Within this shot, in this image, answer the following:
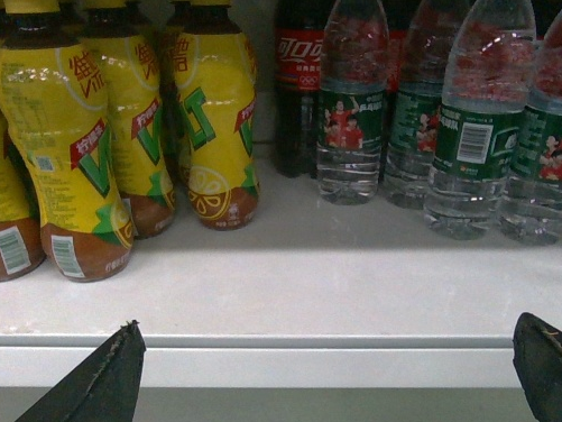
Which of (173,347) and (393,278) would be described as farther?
(393,278)

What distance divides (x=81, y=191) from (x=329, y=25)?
256 mm

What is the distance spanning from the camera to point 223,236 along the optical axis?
413 millimetres

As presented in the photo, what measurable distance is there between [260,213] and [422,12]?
232mm

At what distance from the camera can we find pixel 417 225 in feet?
1.43

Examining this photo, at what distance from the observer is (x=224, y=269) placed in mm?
366

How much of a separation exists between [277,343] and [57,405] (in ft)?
0.78

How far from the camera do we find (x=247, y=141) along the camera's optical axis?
399mm

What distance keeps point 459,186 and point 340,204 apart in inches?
5.00

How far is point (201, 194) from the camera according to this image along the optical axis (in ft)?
1.32

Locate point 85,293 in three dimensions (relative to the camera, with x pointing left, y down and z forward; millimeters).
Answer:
(146, 62, 335)

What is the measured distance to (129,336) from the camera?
9.0cm

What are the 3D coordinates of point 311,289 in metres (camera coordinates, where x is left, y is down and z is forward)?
(-0.023, 0.061, 0.344)

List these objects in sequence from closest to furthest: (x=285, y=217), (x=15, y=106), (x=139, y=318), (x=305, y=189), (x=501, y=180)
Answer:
(x=15, y=106)
(x=139, y=318)
(x=501, y=180)
(x=285, y=217)
(x=305, y=189)

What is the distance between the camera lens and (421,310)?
322 mm

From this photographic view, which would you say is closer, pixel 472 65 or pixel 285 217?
pixel 472 65

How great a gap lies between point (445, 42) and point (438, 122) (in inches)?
2.68

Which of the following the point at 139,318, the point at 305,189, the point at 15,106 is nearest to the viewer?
the point at 15,106

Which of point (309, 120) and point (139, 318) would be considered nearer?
point (139, 318)

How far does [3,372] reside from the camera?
0.30m

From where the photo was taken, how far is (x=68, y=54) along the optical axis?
282 millimetres

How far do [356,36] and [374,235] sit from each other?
0.579 ft

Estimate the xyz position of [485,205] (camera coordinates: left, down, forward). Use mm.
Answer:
(-177, -4, 391)
